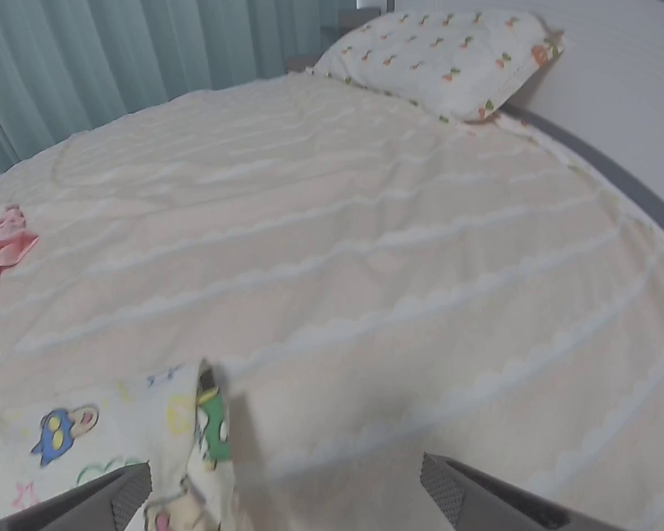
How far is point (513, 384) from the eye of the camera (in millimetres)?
180

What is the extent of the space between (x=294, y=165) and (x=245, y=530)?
0.393m

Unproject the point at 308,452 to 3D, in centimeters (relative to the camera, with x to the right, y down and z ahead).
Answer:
(-1.0, 10.6, 14.3)

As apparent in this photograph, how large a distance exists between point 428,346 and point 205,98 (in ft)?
3.154

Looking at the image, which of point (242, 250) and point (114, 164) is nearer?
point (242, 250)

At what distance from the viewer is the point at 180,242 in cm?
27.1

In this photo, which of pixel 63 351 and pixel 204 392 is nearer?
pixel 204 392

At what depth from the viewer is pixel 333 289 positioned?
0.231 m

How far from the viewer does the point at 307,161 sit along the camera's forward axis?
0.398 m

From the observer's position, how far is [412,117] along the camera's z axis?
56.3 centimetres

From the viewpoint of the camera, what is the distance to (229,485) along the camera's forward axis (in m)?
0.104

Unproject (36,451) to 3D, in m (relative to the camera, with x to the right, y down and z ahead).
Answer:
(-0.184, 0.110, 0.097)

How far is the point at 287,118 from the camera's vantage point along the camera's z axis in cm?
56.0

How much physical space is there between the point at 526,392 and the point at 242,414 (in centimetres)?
19.6

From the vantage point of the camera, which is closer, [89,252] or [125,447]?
[125,447]

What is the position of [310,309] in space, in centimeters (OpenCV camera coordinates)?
(-1.6, 3.3, 21.6)

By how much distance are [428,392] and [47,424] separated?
25.8cm

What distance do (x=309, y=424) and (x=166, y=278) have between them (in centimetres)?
18.2

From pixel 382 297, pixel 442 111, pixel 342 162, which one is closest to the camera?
pixel 382 297

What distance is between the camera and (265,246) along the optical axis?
0.881 feet

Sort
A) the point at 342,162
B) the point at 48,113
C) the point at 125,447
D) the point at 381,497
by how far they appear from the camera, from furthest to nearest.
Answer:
the point at 48,113 → the point at 342,162 → the point at 381,497 → the point at 125,447

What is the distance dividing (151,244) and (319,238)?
0.175 meters

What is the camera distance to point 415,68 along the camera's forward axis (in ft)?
2.037
